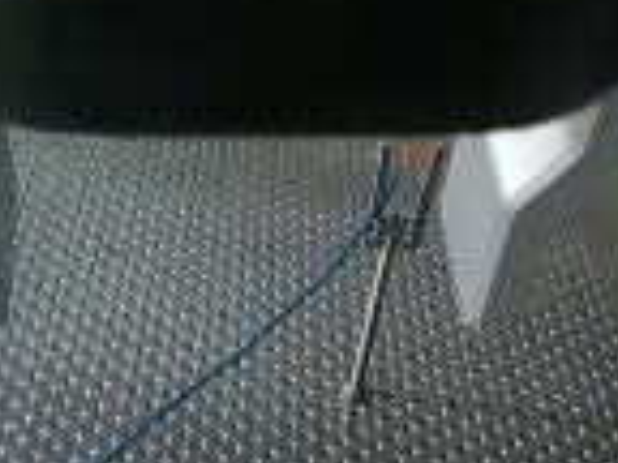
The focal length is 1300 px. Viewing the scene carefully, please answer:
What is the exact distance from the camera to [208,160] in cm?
100.6

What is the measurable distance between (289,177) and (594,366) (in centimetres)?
27.6

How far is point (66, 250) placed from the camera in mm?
867

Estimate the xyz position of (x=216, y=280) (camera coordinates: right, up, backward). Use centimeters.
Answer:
(-6.1, -3.3, -86.4)

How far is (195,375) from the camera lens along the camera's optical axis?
0.775 m

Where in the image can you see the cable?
[113, 456]

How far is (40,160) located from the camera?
0.964 m

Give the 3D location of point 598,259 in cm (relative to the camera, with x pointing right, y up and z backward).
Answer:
(20.5, -2.0, -97.1)

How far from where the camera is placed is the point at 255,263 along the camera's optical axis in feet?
2.928

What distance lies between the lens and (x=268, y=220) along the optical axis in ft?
3.098

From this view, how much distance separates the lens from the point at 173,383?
0.764m

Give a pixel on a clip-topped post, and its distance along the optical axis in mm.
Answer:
[371,319], 757 mm

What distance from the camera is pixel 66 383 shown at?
0.746m
